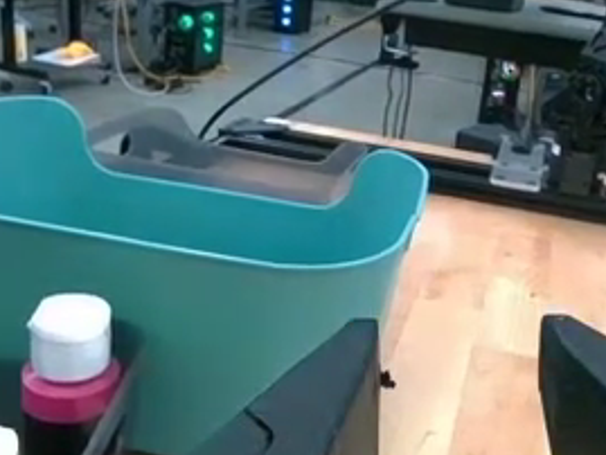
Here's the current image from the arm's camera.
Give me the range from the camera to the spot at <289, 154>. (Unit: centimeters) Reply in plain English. The distance between the lens and the spot at <289, 154> is 77.3 centimeters.
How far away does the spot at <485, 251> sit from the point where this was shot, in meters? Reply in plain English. Measured from the camera, the spot at <485, 251> is 0.602 meters away.
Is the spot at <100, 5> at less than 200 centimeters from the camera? Nope
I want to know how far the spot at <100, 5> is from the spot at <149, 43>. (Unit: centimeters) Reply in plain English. The actual distance between the spot at <100, 5> and the spot at <149, 43> is close to 36.1 centimeters.
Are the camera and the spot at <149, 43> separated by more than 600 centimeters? Nope
